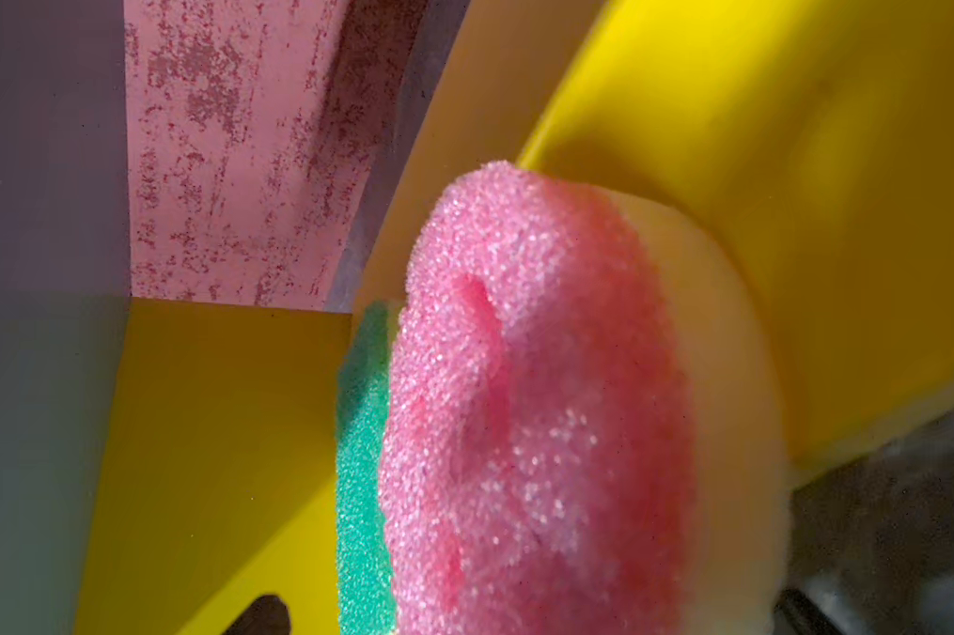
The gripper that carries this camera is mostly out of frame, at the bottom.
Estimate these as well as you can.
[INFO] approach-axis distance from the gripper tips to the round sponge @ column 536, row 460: 14 mm
